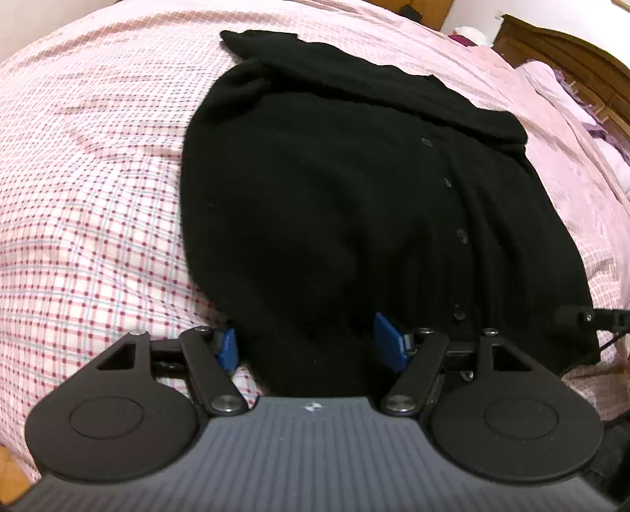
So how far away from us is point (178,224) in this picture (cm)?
That's 13.9cm.
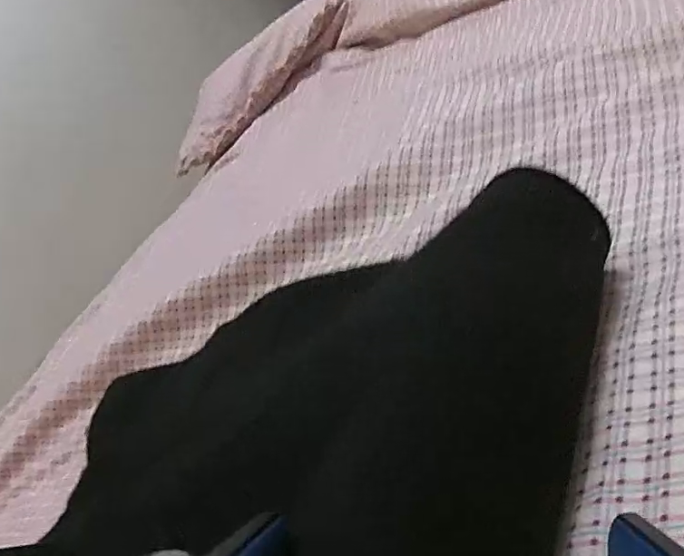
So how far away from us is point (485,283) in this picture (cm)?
That's 17.2cm.
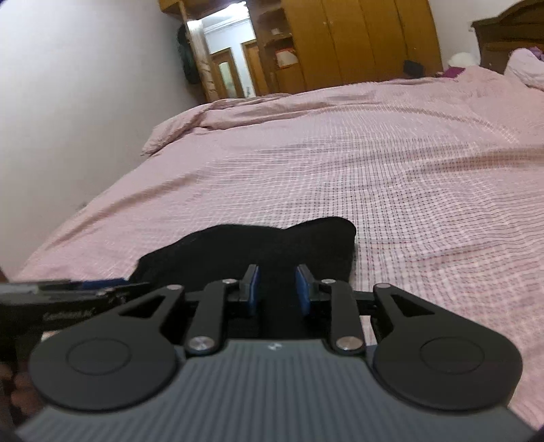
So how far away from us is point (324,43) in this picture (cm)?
That's 219.0cm.
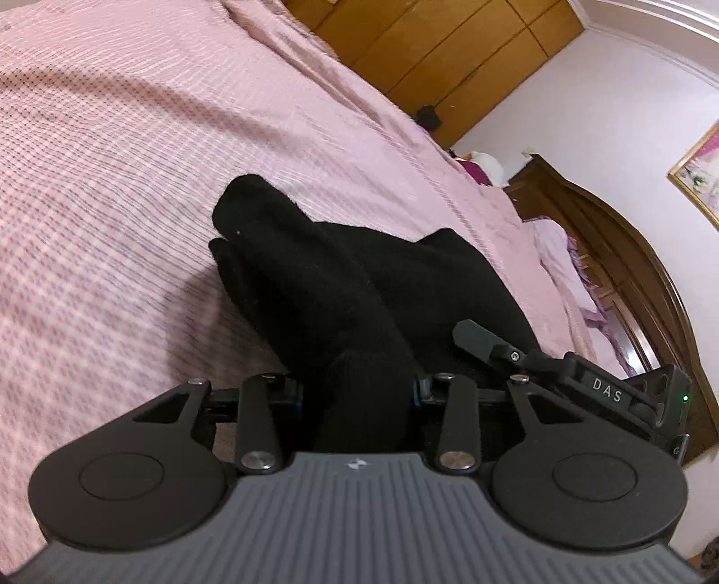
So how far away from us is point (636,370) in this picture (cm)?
That's 103.5cm.
